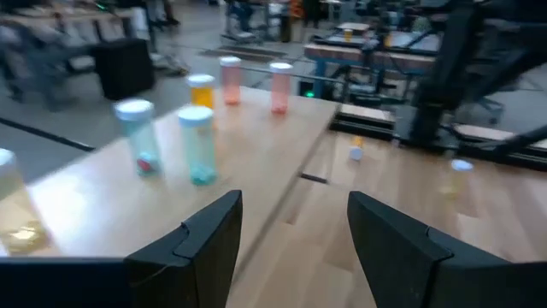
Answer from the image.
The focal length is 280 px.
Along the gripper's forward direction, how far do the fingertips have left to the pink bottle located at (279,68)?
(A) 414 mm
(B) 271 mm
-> B
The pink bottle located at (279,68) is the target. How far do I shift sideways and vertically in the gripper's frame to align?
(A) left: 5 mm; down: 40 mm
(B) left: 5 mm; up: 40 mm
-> B
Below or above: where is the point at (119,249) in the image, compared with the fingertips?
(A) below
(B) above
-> A
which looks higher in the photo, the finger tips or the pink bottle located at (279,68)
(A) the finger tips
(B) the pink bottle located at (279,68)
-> B
